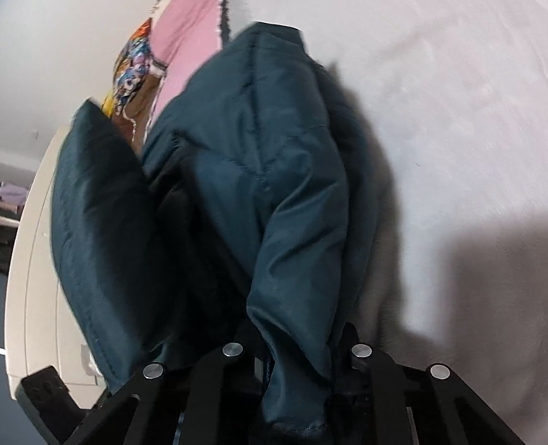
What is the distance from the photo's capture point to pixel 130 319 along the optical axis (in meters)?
0.097

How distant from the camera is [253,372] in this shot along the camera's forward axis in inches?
2.84

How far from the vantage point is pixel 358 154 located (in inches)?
4.53

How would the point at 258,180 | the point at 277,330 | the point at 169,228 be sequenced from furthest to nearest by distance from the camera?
the point at 169,228 → the point at 258,180 → the point at 277,330

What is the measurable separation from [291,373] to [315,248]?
4.3cm

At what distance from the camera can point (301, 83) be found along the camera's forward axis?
111 mm

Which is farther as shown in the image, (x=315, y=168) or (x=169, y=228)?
(x=169, y=228)

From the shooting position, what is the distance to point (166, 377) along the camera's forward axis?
2.58 inches

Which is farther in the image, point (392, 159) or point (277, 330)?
point (392, 159)

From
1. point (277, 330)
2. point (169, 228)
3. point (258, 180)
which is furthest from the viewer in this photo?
point (169, 228)

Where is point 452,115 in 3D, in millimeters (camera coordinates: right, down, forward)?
(84, -55, 96)

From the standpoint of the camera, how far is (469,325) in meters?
0.074

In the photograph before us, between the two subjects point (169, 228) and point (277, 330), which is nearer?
point (277, 330)

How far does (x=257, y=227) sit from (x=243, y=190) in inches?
0.66

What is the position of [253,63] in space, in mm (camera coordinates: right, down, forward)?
(-13, -85, 120)

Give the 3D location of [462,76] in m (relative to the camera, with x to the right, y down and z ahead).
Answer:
(0.090, -0.076, 0.089)

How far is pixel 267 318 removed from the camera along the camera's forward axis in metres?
0.081

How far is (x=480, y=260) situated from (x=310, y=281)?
0.227ft

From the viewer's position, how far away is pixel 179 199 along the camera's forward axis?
0.434 ft

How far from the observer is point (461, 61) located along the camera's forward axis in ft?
0.291

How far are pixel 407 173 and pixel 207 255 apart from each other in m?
0.108

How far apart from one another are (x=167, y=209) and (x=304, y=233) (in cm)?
8.2

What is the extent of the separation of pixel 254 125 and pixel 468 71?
0.112 metres
